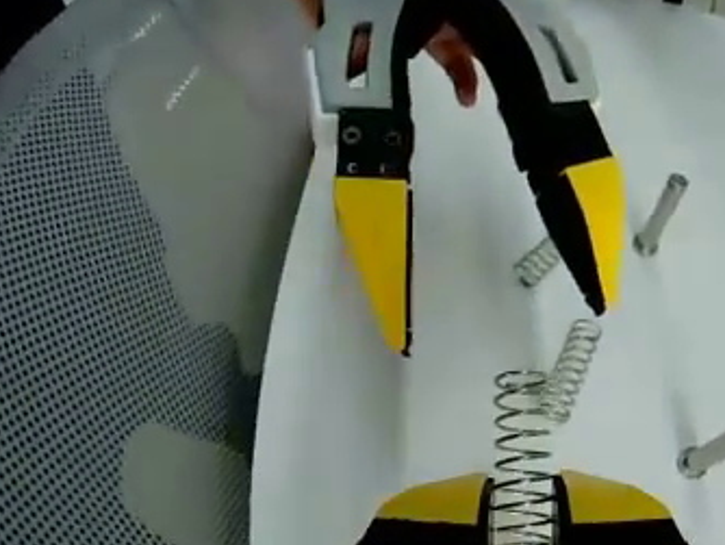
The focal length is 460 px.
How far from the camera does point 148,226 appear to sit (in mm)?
225

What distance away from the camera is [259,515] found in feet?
0.60

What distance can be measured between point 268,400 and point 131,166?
0.453 ft

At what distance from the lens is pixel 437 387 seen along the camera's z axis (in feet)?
0.68

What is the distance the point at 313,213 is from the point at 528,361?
0.506 ft

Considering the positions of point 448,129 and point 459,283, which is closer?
point 459,283

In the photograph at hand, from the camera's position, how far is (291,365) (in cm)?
22.5

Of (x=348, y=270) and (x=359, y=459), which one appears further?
(x=348, y=270)

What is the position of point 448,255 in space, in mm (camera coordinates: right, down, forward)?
(47, -10, 251)

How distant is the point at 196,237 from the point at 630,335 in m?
0.24

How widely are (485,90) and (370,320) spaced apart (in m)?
0.23

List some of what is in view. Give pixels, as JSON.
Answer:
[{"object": "mesh office chair", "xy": [77, 307]}, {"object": "held spring", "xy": [526, 452]}]

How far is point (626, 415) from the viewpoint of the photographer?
0.18m

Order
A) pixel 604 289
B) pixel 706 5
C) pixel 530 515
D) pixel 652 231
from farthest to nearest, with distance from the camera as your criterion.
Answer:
1. pixel 706 5
2. pixel 652 231
3. pixel 604 289
4. pixel 530 515

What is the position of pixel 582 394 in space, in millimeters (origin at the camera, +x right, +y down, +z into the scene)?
(101, 58, 193)

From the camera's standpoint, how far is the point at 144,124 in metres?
0.23

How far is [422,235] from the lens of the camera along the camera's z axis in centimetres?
26.1

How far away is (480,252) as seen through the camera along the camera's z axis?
249 mm
